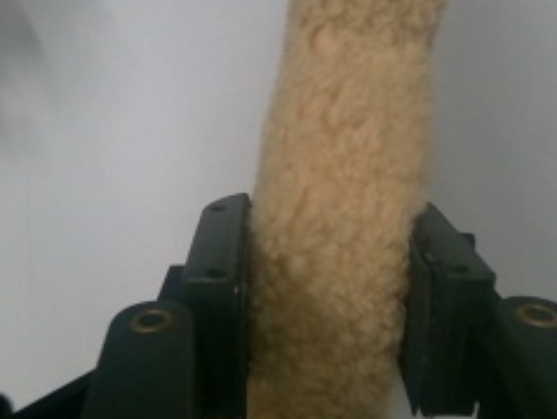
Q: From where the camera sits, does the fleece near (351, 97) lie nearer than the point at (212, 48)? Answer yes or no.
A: yes
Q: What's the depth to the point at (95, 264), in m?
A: 0.245 m
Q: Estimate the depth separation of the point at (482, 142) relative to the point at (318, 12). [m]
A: 0.122 m
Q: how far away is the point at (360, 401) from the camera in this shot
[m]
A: 0.089 m
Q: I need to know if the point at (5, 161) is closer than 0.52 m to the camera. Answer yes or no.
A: yes
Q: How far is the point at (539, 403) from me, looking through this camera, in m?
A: 0.058 m
